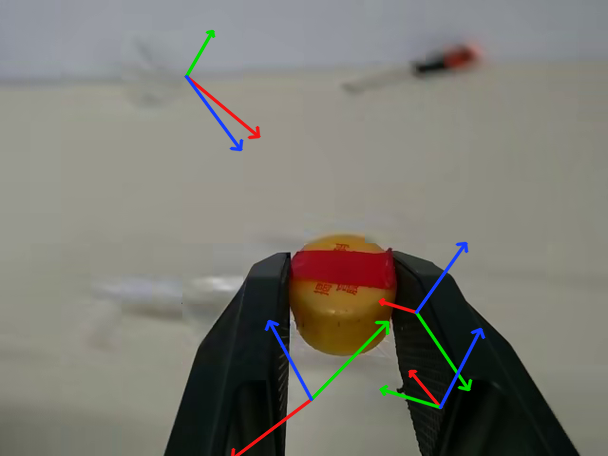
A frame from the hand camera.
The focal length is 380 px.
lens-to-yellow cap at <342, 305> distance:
8.2 cm
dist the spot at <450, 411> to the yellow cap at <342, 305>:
2.9 cm
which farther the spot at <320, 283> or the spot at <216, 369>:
the spot at <320, 283>
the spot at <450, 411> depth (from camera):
6.3 cm
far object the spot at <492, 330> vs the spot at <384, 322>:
the spot at <384, 322>
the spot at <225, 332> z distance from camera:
6.9 cm
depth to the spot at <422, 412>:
7.3 cm
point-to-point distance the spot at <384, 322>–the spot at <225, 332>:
3.8 cm
